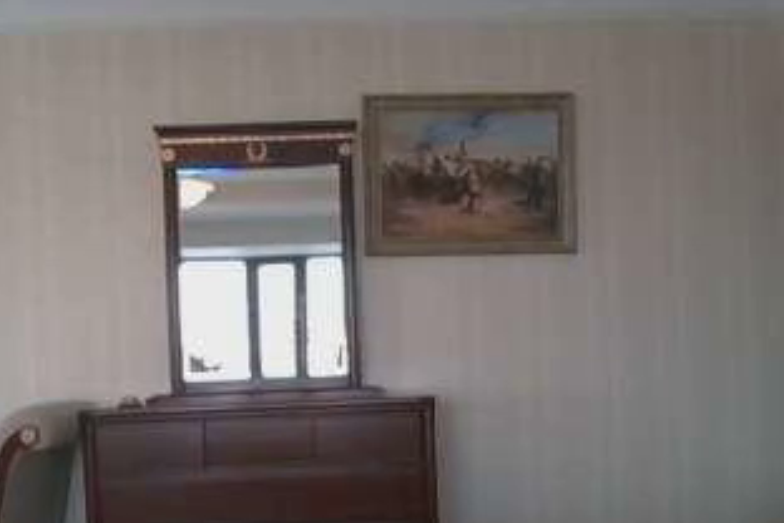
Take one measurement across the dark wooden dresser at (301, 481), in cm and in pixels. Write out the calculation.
Physical span ≈ 114.2 cm
Edge pixels: (88, 504), (432, 468)
Span in the image = √((432 - 88)² + (504 - 468)²) = 346 px
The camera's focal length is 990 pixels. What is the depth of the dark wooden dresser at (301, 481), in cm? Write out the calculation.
Depth = focal length · physical span / span in the image = 990 · 114.2 / 346 = 326.8 cm
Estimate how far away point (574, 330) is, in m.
3.809
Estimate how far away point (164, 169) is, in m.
3.644
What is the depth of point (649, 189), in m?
3.817
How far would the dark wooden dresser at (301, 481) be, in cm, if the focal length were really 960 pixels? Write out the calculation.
Depth = focal length · physical span / span in the image = 960 · 114.2 / 346 = 316.9 cm
